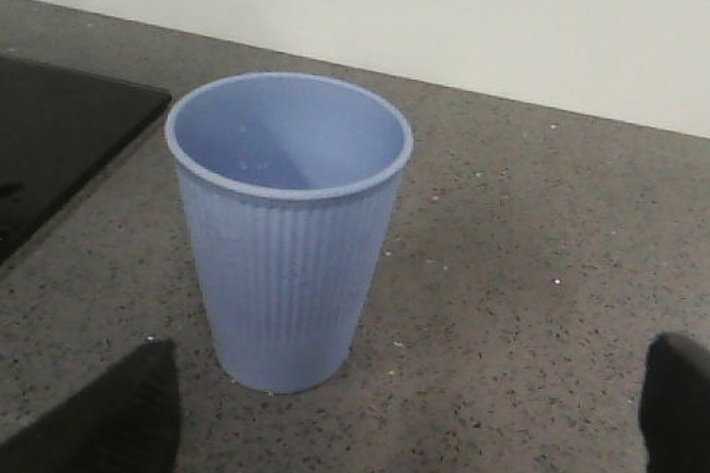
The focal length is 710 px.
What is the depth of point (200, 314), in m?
0.311
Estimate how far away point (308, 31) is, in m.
0.530
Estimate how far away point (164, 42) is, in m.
0.522
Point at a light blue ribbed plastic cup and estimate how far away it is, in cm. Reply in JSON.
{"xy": [291, 159], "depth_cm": 27.6}
